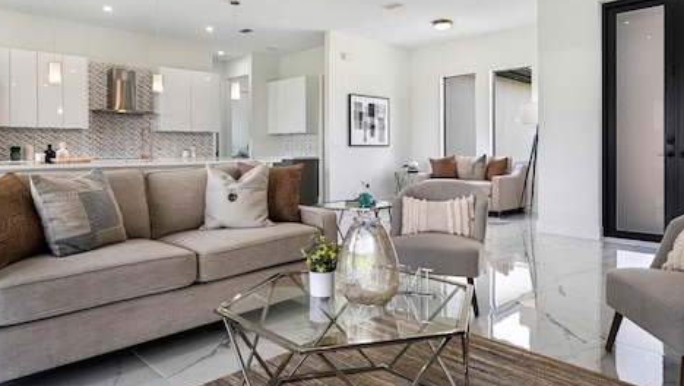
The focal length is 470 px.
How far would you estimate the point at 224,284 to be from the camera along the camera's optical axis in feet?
8.78

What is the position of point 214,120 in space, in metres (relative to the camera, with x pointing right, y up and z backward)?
(-2.11, 1.22, -8.02)

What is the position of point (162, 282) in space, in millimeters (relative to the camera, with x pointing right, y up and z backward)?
(-873, -440, -2422)

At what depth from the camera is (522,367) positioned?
2162 mm

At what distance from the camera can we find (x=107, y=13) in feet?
21.6

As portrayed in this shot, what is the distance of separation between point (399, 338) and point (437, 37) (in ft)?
23.7

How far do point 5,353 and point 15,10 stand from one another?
20.4 ft

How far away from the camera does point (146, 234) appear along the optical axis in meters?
3.03

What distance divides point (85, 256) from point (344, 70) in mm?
5961

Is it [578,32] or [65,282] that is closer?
[65,282]

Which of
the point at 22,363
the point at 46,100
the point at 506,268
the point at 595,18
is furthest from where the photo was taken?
the point at 46,100

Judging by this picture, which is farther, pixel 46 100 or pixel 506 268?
pixel 46 100

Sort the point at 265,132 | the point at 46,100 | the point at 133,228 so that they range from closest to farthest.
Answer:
the point at 133,228 → the point at 46,100 → the point at 265,132

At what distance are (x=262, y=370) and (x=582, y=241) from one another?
4.09 m

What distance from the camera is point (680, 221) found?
2284 mm

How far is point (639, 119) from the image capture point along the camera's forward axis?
4772 mm

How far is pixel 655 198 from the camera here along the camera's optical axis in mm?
4721

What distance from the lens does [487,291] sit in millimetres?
3379

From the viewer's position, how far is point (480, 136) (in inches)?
312

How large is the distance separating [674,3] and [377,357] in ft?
15.5

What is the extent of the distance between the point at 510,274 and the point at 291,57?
6894 mm

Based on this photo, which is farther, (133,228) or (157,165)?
(157,165)

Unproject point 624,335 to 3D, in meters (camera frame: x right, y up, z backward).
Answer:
(1.58, -0.79, -2.52)
